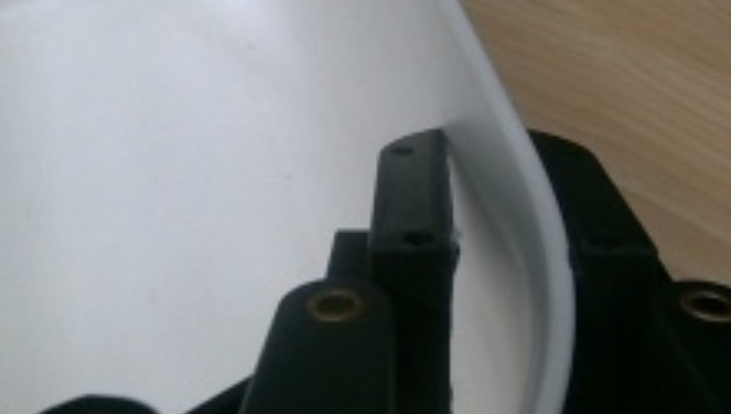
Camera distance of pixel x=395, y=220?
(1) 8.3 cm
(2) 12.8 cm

1

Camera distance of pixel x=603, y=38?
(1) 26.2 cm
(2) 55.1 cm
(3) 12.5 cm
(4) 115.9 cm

1

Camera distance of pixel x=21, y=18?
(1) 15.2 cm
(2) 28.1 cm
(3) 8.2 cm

2

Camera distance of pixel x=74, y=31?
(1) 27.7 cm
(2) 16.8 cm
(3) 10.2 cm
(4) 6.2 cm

1

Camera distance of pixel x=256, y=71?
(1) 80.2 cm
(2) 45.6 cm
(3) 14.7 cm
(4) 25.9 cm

4

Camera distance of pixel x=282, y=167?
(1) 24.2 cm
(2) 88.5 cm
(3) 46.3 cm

1

